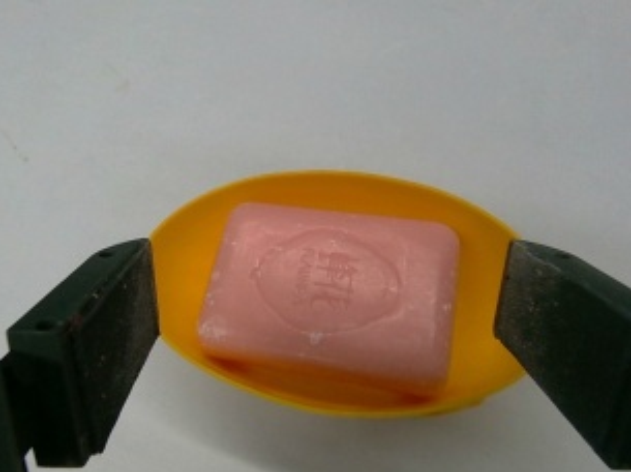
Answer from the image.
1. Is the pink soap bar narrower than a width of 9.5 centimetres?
yes
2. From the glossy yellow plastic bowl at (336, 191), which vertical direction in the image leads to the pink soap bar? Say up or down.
down
